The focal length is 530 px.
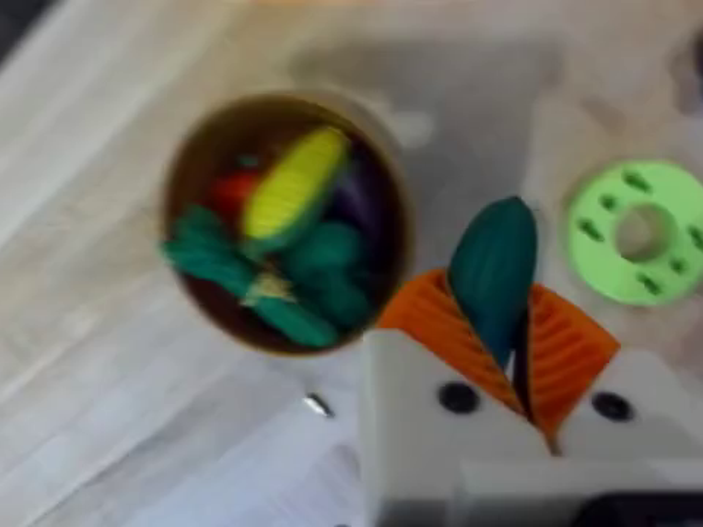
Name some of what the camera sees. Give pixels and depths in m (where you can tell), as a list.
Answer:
- yellow corn cob (296,180): 0.285 m
- vegetable (494,264)

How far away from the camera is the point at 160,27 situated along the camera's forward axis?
36.6 centimetres

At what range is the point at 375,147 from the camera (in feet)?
0.94

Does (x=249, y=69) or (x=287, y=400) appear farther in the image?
(x=287, y=400)

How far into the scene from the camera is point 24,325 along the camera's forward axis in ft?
1.37

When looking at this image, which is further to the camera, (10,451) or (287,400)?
(10,451)

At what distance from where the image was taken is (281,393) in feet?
1.32

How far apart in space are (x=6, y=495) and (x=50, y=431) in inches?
3.04

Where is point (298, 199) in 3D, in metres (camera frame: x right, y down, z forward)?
(-0.028, -0.034, 0.283)

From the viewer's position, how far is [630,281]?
0.34 meters

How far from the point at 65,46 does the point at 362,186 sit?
0.24 metres

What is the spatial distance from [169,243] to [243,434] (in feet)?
0.64

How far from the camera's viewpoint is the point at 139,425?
421 mm

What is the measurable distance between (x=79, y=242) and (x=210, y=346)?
126 mm

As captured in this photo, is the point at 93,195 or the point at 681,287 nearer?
the point at 681,287

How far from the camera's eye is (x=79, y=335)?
414mm

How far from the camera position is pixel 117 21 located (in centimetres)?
36.9

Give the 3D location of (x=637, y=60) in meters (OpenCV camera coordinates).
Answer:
(0.179, -0.127, 0.335)
